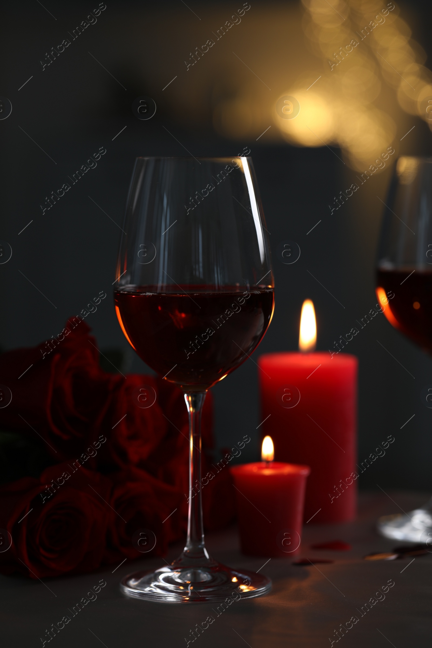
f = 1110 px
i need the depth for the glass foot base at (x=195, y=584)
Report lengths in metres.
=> ~0.530 m
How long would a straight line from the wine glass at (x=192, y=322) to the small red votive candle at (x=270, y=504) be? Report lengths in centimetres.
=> ~13.3 cm
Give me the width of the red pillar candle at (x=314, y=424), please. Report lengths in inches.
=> ~2.2 in
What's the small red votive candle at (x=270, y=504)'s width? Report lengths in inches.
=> ~1.4 in
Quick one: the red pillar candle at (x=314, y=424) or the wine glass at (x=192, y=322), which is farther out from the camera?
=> the red pillar candle
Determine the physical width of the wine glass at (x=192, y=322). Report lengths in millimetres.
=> ~72 mm
